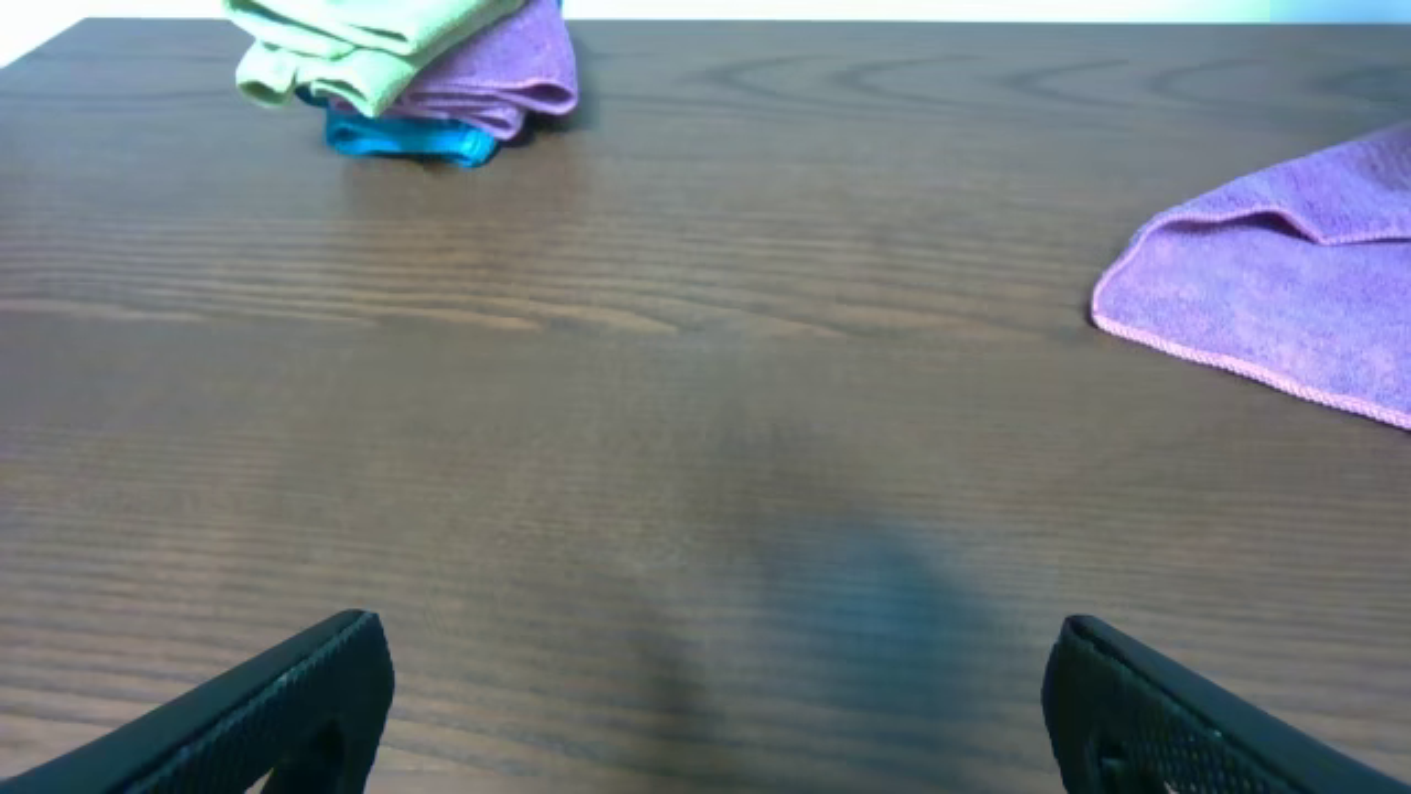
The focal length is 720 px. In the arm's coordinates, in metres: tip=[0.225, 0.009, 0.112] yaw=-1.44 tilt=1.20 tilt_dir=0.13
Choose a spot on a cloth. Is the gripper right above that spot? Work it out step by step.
Cloth: at (1257, 283)
Spot straight below the gripper: below the picture
Error right in the picture: about 0.253 m
Error up in the picture: about 0.224 m
Picture right, in the arm's axes = (cos(yaw), sin(yaw)) = (cos(-1.44), sin(-1.44)) = (0.130, -0.991)
Picture up, in the arm's axes = (-sin(yaw), cos(yaw)) = (0.991, 0.130)
Move = error right * picture right + error up * picture up = 0.253 * (0.130, -0.991) + 0.224 * (0.991, 0.130) = (0.255, -0.222) m
Goal = tip + move = (0.225, 0.009) + (0.255, -0.222) = (0.480, -0.213) m
Distance to move = sqrt(0.255^2 + (-0.222)^2) = 0.338 m
Lined up (within 0.02 m)? 0.338 >= 0.02, so no
